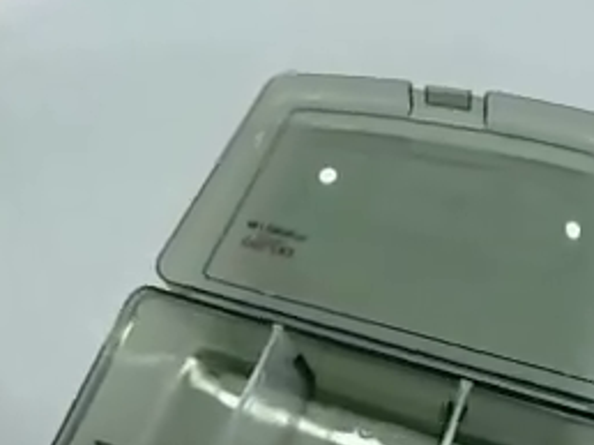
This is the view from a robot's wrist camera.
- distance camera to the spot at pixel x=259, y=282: 0.16 m.
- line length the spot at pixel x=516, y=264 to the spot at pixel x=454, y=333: 0.03 m.
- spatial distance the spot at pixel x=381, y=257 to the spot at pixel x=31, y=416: 0.17 m.
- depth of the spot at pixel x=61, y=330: 0.21 m.
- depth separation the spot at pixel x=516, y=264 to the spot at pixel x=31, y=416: 0.03 m.
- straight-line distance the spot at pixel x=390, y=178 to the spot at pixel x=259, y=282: 0.06 m.
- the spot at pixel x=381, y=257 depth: 0.16 m.
